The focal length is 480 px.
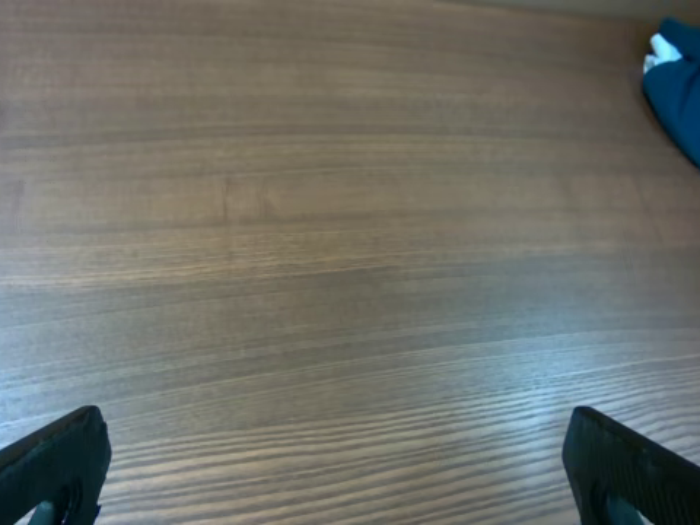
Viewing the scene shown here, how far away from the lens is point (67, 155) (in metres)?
0.399

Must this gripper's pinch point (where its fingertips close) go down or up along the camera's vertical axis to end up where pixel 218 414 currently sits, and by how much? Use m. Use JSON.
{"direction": "down", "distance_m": 0.077}

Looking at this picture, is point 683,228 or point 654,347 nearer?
point 654,347

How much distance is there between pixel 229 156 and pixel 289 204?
0.074 m

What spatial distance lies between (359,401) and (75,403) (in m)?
0.204

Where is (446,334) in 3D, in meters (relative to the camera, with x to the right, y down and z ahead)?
(0.085, 0.063, 0.417)

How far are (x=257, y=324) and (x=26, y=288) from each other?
172 millimetres

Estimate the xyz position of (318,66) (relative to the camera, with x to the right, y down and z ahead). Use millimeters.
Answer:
(-35, -216, 521)

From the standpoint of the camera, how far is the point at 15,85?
417mm

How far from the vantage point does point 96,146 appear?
0.410 metres

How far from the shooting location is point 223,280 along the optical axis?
1.268 ft

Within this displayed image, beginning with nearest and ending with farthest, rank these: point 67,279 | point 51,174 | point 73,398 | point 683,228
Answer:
point 73,398
point 67,279
point 51,174
point 683,228

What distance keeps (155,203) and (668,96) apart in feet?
2.114

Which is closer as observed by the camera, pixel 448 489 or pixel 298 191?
pixel 448 489

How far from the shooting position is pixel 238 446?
0.336 meters

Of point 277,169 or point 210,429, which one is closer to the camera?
point 210,429

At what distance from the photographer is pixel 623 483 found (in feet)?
0.254

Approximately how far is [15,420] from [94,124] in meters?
0.256

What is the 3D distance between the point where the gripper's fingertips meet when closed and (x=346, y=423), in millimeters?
281

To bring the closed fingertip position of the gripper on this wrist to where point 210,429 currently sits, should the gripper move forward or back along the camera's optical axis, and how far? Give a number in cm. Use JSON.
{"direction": "forward", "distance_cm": 24.0}

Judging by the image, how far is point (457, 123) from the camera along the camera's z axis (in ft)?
1.759

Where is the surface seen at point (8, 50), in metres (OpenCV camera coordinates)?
(-0.319, -0.198, 0.430)

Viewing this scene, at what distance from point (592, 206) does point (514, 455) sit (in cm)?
30.0

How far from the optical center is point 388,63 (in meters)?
0.551

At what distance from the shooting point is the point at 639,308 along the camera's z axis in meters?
0.485

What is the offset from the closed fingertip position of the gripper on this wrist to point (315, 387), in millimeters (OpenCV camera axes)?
(-24, 63, 273)

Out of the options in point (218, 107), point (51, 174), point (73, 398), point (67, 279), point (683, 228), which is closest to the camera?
point (73, 398)
